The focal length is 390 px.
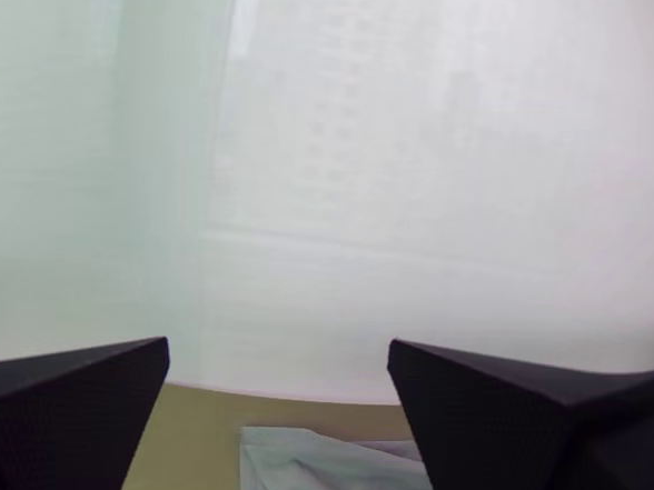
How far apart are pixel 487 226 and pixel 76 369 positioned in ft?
1.68

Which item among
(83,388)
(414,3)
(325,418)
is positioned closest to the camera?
(83,388)

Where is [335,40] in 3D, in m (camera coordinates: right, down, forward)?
(0.014, -0.216, 0.366)

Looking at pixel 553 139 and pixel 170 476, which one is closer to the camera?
pixel 170 476

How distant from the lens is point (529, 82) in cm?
41.6

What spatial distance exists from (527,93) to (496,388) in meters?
0.48

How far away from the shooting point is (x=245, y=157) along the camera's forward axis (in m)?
0.40

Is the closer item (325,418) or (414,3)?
(414,3)

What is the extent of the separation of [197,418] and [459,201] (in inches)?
17.56

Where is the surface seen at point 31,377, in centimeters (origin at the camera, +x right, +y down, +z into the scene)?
(-4.7, 2.2, 4.6)

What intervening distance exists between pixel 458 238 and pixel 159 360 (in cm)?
45.6

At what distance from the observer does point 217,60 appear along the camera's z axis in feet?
1.16

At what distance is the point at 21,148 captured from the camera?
33.9 cm

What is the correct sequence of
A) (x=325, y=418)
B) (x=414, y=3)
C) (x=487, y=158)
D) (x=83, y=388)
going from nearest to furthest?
(x=83, y=388) → (x=414, y=3) → (x=487, y=158) → (x=325, y=418)

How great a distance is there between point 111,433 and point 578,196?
62.4 cm

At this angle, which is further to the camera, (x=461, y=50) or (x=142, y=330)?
(x=142, y=330)

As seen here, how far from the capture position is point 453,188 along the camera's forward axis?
459mm

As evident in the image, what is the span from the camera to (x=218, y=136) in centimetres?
38.7

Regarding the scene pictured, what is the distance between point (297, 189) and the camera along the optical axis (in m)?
0.43

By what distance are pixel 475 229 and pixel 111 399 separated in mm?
490

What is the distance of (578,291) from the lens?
1.887 feet

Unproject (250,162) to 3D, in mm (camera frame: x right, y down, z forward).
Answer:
(-82, -90, 406)

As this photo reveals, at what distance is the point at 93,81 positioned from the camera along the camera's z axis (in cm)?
33.1
